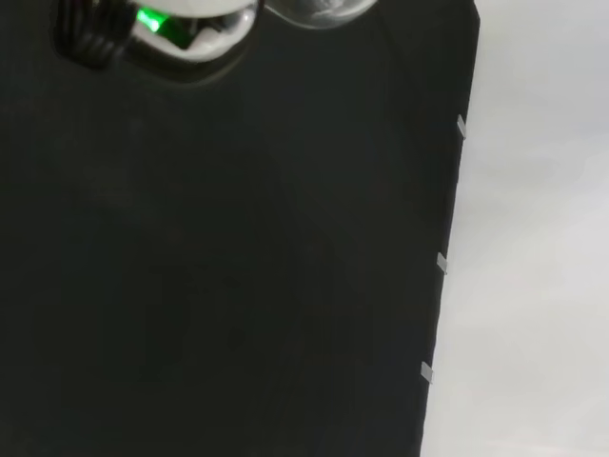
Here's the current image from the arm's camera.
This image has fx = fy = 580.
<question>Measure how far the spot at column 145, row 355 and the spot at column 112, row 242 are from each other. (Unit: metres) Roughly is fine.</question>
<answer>0.08 m</answer>
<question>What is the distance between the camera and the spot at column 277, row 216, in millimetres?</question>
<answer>514 mm</answer>
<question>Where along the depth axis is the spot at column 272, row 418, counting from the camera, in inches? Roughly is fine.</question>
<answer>20 in</answer>
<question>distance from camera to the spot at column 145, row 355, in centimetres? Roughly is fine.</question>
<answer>38 cm</answer>
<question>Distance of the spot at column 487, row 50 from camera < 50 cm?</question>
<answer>no</answer>
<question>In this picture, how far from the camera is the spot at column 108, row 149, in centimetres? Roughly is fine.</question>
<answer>36 cm</answer>
